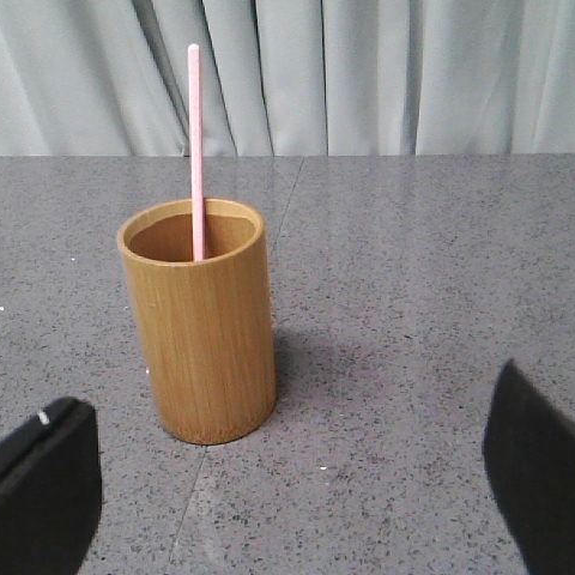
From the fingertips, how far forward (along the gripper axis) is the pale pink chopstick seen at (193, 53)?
26.2 centimeters
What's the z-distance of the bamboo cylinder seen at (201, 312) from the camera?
30.7 centimeters
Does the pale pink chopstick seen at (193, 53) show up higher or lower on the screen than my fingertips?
higher
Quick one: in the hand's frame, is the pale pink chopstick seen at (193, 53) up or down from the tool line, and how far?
up: 7.0 centimeters
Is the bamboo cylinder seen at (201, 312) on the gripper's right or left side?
left
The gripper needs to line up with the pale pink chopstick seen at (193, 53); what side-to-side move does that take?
left: 5.2 centimeters
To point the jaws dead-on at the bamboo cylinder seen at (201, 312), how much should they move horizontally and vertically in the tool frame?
left: 4.3 centimeters; down: 5.5 centimeters
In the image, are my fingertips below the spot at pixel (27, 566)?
no
